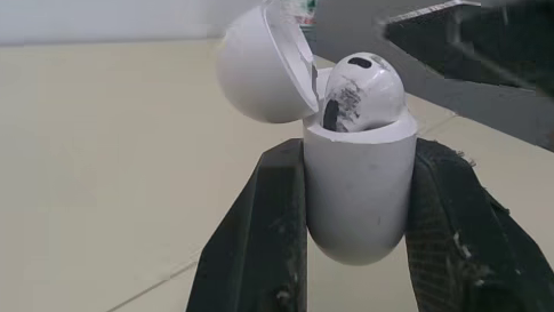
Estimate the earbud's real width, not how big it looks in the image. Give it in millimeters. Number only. 13
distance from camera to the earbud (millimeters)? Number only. 75
